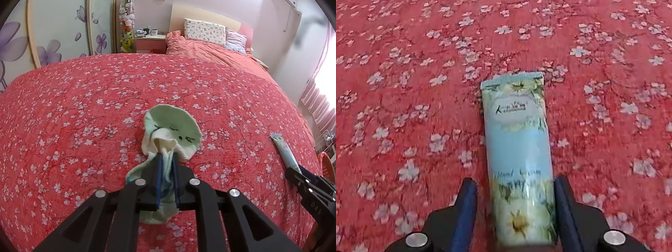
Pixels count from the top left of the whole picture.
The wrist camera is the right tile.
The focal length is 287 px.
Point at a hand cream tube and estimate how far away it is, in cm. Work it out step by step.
Location: (519, 156)
Edges: (487, 171), (551, 164)
Apparent size = √((551 - 487)² + (171 - 164)²) = 64 px
Actual size ≈ 2.6 cm
Depth = focal length · actual size / apparent size = 287 · 2.6 / 64 = 11.7 cm
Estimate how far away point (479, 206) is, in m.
0.126
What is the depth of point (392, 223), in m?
0.122
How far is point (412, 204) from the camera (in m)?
0.128
